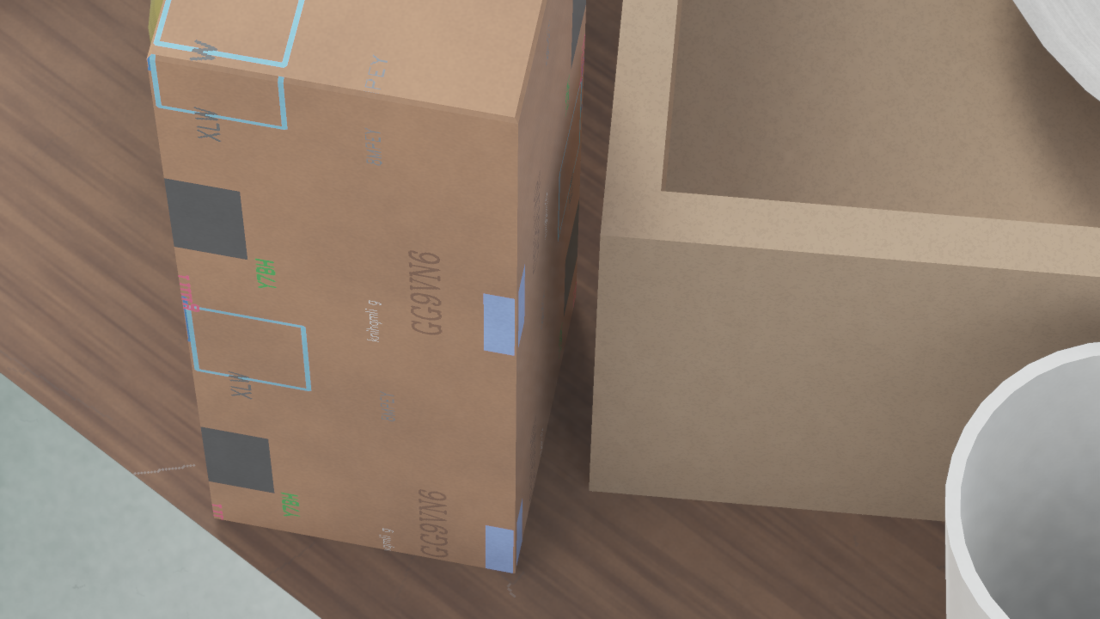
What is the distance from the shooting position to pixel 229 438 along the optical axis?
2.886 feet

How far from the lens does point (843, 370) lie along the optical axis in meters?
0.860

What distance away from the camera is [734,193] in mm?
957

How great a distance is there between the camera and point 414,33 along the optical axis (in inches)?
29.35

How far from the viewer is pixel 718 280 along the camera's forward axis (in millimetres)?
830

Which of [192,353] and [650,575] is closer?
[192,353]

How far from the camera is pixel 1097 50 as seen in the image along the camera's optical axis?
3.128ft

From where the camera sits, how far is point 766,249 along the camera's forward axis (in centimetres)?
81.7

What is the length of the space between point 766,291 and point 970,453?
58 millimetres

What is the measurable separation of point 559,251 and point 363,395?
0.059 m

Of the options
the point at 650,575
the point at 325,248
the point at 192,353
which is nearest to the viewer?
the point at 325,248

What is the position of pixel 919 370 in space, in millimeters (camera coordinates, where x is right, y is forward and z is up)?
(79, 857, -13)

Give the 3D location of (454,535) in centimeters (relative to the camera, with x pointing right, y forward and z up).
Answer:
(-2.1, 90.1, -5.0)

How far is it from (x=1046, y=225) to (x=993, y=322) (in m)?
0.027

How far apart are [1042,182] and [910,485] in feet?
0.313

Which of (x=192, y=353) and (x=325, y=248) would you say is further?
(x=192, y=353)

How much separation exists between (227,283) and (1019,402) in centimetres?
16.2

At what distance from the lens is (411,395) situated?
0.844m

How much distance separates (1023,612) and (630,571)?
0.089 metres

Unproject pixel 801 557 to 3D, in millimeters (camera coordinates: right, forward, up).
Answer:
(57, 916, -56)

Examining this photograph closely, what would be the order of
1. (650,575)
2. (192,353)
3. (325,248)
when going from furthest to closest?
(650,575)
(192,353)
(325,248)

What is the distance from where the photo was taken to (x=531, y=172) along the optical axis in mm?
780
